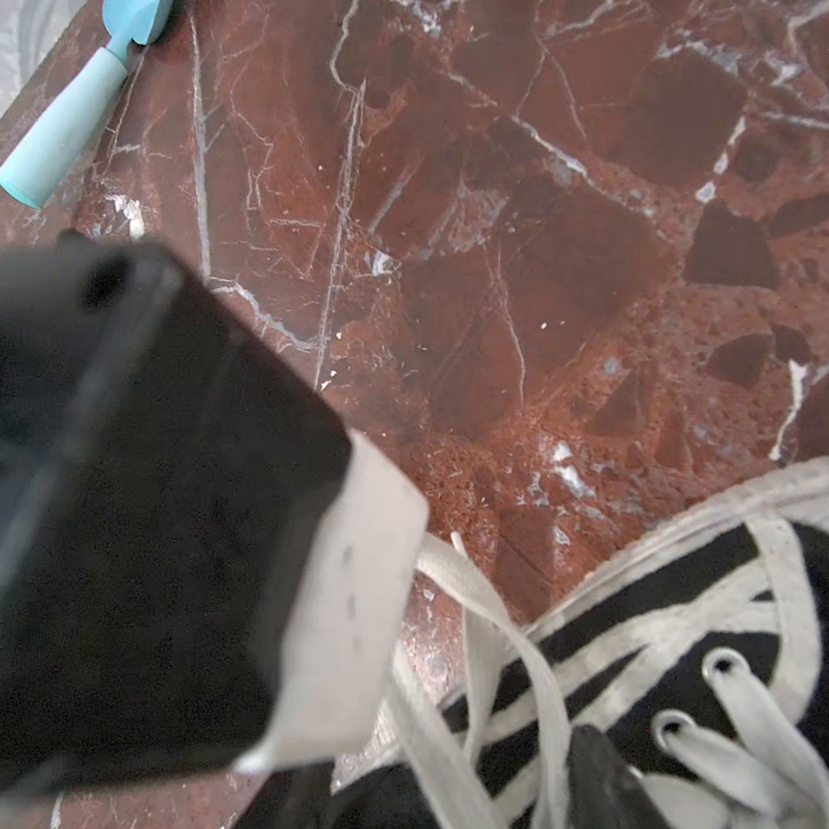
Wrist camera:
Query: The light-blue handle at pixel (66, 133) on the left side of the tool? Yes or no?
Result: yes
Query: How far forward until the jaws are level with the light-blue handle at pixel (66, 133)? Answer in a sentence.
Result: The approach-axis offset between the TCP and the light-blue handle at pixel (66, 133) is 30.7 cm.
